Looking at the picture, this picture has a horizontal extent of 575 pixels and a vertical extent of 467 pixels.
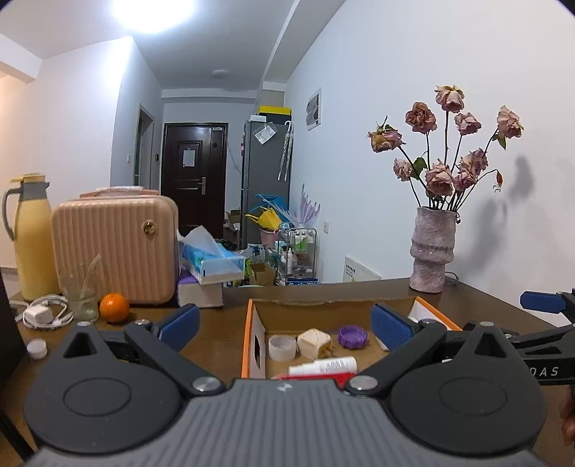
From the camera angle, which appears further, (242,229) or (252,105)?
(252,105)

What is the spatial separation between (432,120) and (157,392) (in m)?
0.642

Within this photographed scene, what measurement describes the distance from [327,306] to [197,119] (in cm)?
475.8

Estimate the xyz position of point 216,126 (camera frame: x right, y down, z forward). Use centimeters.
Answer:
(-127.1, -203.7, 443.2)

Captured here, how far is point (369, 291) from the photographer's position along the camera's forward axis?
70.2cm

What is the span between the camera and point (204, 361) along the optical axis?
37.2cm

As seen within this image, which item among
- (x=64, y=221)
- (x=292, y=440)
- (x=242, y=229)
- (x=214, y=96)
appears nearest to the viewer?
(x=292, y=440)

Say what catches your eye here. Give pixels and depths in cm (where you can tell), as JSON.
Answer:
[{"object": "purple lid", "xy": [353, 336], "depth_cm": 43.7}, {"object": "cream plug adapter", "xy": [313, 343], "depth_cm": 39.1}, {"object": "glass", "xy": [79, 298]}, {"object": "pink suitcase", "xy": [115, 251], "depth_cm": 47.4}, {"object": "charger", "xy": [43, 314]}, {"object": "white tube", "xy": [323, 366], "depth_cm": 34.1}]

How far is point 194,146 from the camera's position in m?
4.397

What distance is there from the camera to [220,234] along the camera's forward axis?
476.8 cm

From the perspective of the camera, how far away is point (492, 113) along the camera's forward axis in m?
0.594

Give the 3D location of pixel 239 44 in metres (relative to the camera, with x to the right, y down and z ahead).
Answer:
(-0.565, -2.308, 2.521)

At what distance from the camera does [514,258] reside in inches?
22.45

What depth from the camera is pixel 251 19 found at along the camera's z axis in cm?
199.4

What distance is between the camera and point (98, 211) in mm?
450

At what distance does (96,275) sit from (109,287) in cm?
4.2

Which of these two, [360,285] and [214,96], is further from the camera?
[214,96]

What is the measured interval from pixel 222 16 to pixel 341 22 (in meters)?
1.211
